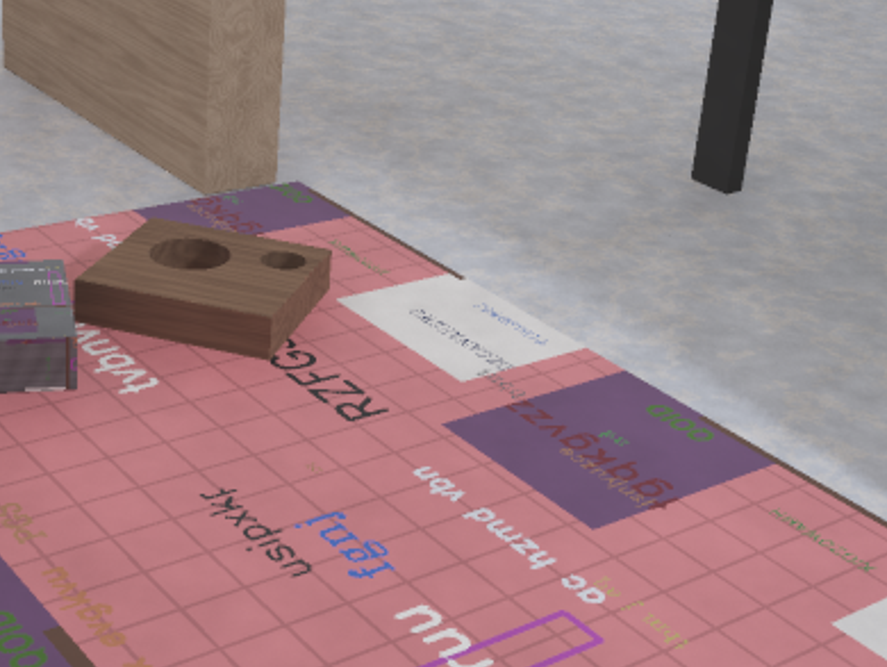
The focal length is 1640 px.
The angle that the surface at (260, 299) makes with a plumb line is 90°.
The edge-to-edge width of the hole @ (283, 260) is 3 centimeters.
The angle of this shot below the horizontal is 25°.
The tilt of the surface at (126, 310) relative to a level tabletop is 90°.
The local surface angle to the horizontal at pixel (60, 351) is 90°.
